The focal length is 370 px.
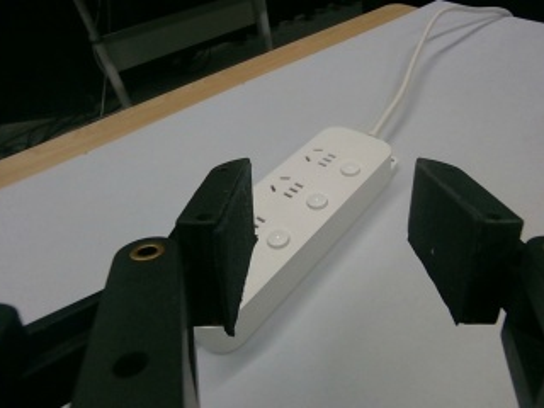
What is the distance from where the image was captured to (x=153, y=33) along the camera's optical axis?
60.37 inches

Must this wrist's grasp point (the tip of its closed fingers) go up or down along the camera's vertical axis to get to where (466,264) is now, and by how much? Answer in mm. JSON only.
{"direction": "down", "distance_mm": 18}

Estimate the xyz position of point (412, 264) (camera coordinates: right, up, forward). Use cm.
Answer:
(9.8, -4.2, 24.8)

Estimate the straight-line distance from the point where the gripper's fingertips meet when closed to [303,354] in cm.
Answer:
14.5

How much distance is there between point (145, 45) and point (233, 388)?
161.1cm

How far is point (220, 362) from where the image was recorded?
0.22m

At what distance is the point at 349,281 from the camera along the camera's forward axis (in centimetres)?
24.7

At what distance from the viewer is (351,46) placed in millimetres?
528

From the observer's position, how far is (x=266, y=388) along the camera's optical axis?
0.21 meters

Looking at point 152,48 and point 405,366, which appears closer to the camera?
point 405,366

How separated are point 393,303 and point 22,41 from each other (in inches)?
71.43

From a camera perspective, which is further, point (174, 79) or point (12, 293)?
point (174, 79)

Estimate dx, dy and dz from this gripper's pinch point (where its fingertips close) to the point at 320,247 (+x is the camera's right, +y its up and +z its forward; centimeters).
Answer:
(1.9, -3.5, 15.0)

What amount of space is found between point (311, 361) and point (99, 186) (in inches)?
10.63

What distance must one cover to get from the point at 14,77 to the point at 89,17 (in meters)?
0.42

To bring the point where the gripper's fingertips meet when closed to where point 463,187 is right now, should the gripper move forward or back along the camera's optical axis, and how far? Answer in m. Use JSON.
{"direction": "back", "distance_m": 0.021}

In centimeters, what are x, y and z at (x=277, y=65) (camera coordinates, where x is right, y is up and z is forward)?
(1.0, 20.1, 53.6)

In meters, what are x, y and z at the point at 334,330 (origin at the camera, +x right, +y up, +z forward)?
(0.039, -0.078, 0.224)

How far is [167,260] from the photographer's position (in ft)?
0.25

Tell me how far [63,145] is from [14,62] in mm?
1438

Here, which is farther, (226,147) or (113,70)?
(113,70)

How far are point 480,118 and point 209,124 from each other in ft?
0.95

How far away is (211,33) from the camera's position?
163.6cm

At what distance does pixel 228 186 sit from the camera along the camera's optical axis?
0.10 meters

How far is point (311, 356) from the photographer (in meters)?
0.22

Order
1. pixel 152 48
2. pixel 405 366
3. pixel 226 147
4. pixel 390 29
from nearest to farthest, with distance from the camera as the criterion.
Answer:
pixel 405 366
pixel 226 147
pixel 390 29
pixel 152 48

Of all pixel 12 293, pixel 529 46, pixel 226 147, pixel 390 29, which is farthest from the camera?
pixel 390 29
